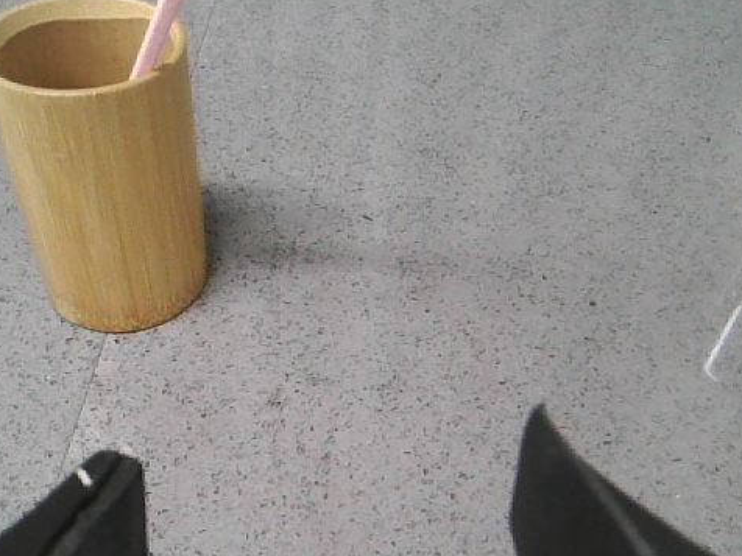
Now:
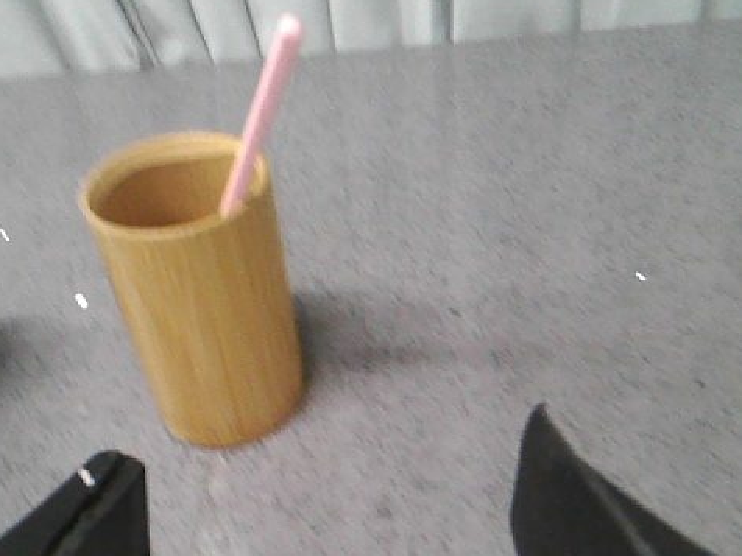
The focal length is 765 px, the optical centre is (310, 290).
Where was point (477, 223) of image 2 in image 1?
[398, 132]
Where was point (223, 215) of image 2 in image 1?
[132, 81]
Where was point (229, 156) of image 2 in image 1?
[143, 19]
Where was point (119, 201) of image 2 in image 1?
[15, 55]
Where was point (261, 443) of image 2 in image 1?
[155, 329]
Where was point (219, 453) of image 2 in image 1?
[109, 337]
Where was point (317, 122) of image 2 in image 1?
[244, 12]
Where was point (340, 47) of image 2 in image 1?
out of view
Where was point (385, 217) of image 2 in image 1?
[306, 117]
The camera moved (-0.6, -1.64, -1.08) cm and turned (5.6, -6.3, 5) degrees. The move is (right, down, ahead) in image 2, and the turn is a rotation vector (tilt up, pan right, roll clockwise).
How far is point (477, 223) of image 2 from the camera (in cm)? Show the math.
In image 1: (398, 132)
Lens distortion: small
Corrected for the turn = (398, 132) rotated by (-5.6, 6.3, -5) degrees = (472, 196)
Shift in y = 196 - 223 = -27 px
Pixels from centre = 196 - 290 = -94 px
Depth = (focal length · move down - pixels from centre · move ahead) / shift = (765 · (-1.64) - (-94) · (-1.08)) / (-27) = (-1254.6 - 101.52) / (-27) = -1356.12 / (-27) = 50.2 cm
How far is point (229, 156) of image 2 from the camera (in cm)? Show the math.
In image 1: (143, 19)
Lens distortion: small
Corrected for the turn = (143, 19) rotated by (-5.6, 6.3, -5) degrees = (214, 116)
Shift in y = 116 - 156 = -40 px
Pixels from centre = 116 - 290 = -174 px
Depth = (focal length · move down - pixels from centre · move ahead) / shift = (765 · (-1.64) - (-174) · (-1.08)) / (-40) = (-1254.6 - 187.92) / (-40) = -1442.52 / (-40) = 36.1 cm
